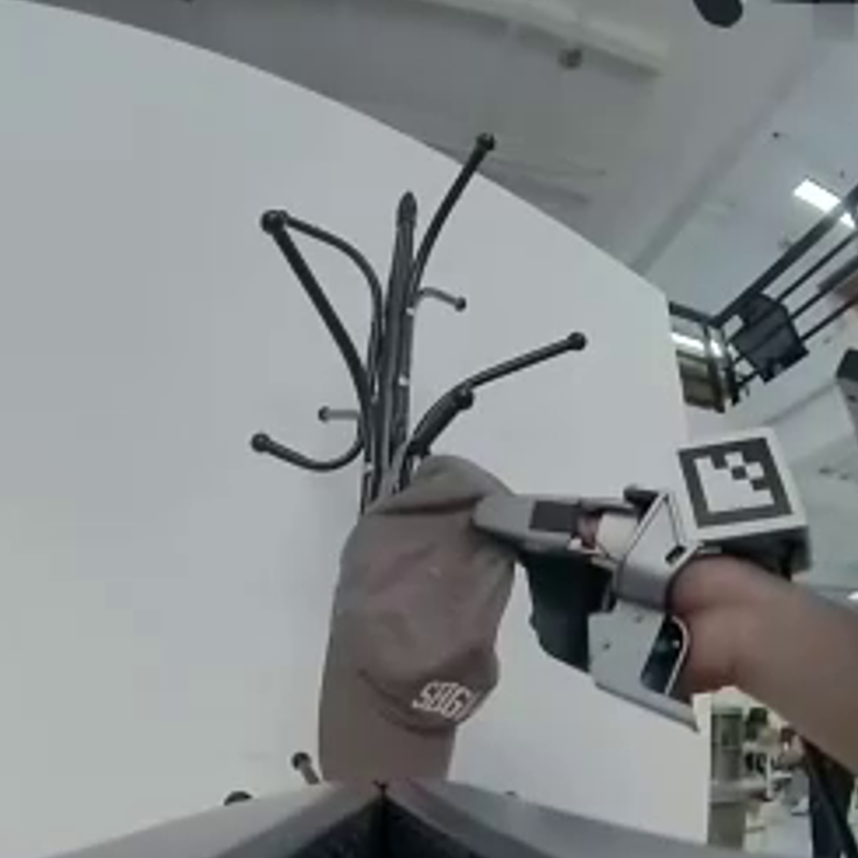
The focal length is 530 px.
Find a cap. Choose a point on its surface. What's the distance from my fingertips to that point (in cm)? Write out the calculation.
Where the fingertips would meet: at (401, 748), depth: about 11.0 cm
Cap: at (421, 593), depth: about 36.4 cm
Ahead = object depth - fingertip depth = 36.4 - 11.0 = 25.4 cm
Right of the fingertips: about 3.1 cm
Down from the fingertips: about 0.8 cm
Straight-line distance = sqrt(ahead^2 + right^2 + down^2) = sqrt(25.4^2 + 3.1^2 + 0.8^2) = 25.6 cm
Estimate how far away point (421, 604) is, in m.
0.361
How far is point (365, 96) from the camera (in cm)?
419.7
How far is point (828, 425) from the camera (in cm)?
220.3
